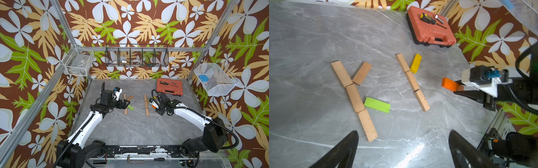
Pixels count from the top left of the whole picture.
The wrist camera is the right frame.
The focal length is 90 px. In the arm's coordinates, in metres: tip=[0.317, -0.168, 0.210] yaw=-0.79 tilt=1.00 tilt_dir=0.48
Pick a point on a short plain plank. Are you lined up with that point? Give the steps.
Short plain plank: at (362, 73)
Spot straight below the gripper: (373, 134)
Offset right in the picture ≈ -0.055 m
Offset up in the picture ≈ 0.156 m
Picture right, in the arm's axes = (cos(yaw), sin(yaw)) = (cos(-0.79), sin(-0.79)) = (0.704, -0.710)
Picture up, in the arm's axes = (-sin(yaw), cos(yaw)) = (0.710, 0.704)
Move = offset right * picture right + offset up * picture up = -0.055 * (0.704, -0.710) + 0.156 * (0.710, 0.704) = (0.072, 0.149) m
New position = tip + move = (0.317, -0.168) + (0.072, 0.149) = (0.389, -0.019) m
Length of the move = sqrt(0.072^2 + 0.149^2) = 0.165 m
Lined up (within 0.02 m)? 0.165 >= 0.02, so no
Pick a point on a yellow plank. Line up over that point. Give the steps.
Yellow plank: at (416, 63)
Spot straight below the gripper: (373, 134)
Offset right in the picture ≈ 0.144 m
Offset up in the picture ≈ 0.255 m
Picture right, in the arm's axes = (cos(yaw), sin(yaw)) = (cos(-0.79), sin(-0.79)) = (0.704, -0.710)
Picture up, in the arm's axes = (-sin(yaw), cos(yaw)) = (0.710, 0.704)
Move = offset right * picture right + offset up * picture up = 0.144 * (0.704, -0.710) + 0.255 * (0.710, 0.704) = (0.282, 0.077) m
New position = tip + move = (0.317, -0.168) + (0.282, 0.077) = (0.599, -0.091) m
Length of the move = sqrt(0.282^2 + 0.077^2) = 0.292 m
Lined up already (within 0.02 m)? 0.292 >= 0.02, so no
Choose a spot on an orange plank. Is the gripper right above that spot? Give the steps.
Orange plank: at (450, 86)
Spot straight below the gripper: (373, 134)
Offset right in the picture ≈ 0.212 m
Offset up in the picture ≈ 0.129 m
Picture right, in the arm's axes = (cos(yaw), sin(yaw)) = (cos(-0.79), sin(-0.79)) = (0.704, -0.710)
Picture up, in the arm's axes = (-sin(yaw), cos(yaw)) = (0.710, 0.704)
Move = offset right * picture right + offset up * picture up = 0.212 * (0.704, -0.710) + 0.129 * (0.710, 0.704) = (0.241, -0.060) m
New position = tip + move = (0.317, -0.168) + (0.241, -0.060) = (0.558, -0.228) m
Length of the move = sqrt(0.241^2 + (-0.060)^2) = 0.248 m
Lined up (within 0.02 m)? 0.248 >= 0.02, so no
